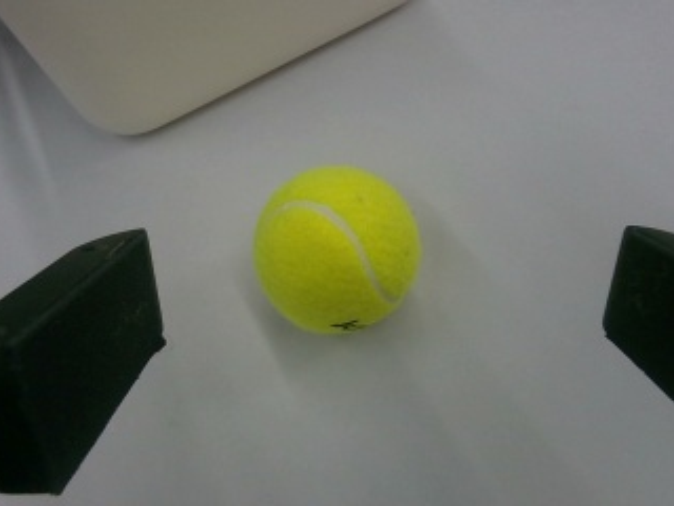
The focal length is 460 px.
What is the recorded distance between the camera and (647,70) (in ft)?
0.86

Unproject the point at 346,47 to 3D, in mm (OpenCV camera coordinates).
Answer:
(6, -134, 299)

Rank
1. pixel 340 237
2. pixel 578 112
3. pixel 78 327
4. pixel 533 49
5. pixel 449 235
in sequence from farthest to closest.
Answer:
pixel 533 49
pixel 578 112
pixel 449 235
pixel 340 237
pixel 78 327

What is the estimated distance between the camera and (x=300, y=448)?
182 millimetres

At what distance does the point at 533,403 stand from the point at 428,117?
0.16 m

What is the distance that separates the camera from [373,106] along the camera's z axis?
10.66 inches

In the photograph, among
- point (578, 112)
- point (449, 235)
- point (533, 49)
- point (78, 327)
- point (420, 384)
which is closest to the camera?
point (78, 327)

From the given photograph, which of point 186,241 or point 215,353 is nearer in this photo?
point 215,353

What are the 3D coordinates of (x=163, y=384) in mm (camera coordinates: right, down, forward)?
(-75, 57, 200)

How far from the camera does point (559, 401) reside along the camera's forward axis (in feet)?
0.59

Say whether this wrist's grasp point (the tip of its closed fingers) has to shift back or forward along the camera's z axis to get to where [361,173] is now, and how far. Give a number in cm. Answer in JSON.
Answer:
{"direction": "forward", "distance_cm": 6.0}

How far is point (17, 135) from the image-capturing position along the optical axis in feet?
0.94

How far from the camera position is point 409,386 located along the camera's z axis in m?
0.19

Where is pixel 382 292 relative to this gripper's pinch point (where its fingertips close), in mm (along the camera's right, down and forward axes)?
(4, 7, 50)

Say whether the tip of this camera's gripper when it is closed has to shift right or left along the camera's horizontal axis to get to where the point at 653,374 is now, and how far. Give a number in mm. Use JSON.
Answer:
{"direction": "right", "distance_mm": 44}

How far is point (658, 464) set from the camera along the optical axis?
0.17 meters

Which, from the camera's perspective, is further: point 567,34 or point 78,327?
point 567,34

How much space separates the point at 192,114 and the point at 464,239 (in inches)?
7.07

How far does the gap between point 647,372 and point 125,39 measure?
244mm

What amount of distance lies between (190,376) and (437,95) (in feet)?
0.67

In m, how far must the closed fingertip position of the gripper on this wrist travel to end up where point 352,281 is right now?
0.04

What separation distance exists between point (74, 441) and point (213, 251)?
0.17 m

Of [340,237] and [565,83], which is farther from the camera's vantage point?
[565,83]

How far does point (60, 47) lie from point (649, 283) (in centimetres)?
25.2

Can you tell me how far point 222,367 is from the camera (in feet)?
0.66

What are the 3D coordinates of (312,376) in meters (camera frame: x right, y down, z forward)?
(-0.010, 0.053, 0.196)

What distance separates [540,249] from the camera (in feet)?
0.70
